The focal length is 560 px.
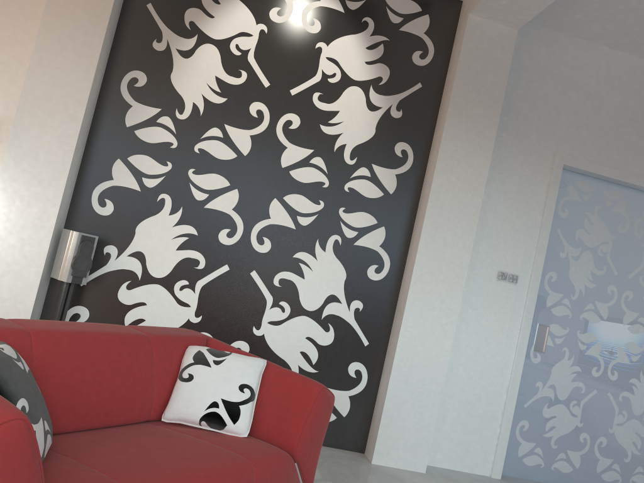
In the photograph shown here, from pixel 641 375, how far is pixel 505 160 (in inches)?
82.9

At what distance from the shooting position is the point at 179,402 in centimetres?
252

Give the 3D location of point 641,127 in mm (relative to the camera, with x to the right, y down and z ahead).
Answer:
(2597, -922, 4529)

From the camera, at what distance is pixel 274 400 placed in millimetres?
2618

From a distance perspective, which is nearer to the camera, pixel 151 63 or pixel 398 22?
pixel 151 63

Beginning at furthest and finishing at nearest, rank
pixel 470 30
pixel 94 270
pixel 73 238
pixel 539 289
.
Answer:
pixel 539 289 → pixel 470 30 → pixel 94 270 → pixel 73 238

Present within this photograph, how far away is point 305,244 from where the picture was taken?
159 inches

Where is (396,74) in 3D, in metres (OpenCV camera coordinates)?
(0.56, -1.26, 4.20)

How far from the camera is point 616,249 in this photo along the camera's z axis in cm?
455

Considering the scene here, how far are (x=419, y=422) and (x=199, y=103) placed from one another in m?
2.74

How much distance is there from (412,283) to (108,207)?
2174mm

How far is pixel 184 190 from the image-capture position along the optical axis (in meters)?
3.91

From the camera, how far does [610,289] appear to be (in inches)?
178

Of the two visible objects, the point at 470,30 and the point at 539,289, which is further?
the point at 539,289

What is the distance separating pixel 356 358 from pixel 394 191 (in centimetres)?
126

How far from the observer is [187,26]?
3957mm

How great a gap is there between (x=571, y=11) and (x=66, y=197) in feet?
12.5

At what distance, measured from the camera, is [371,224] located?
413 cm

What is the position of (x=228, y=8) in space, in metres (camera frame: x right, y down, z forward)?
(-0.67, -1.67, 4.01)

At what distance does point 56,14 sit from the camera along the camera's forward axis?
3.62m

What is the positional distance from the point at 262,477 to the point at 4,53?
3284 mm

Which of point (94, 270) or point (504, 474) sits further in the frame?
point (504, 474)

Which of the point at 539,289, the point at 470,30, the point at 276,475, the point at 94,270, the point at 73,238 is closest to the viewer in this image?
the point at 276,475
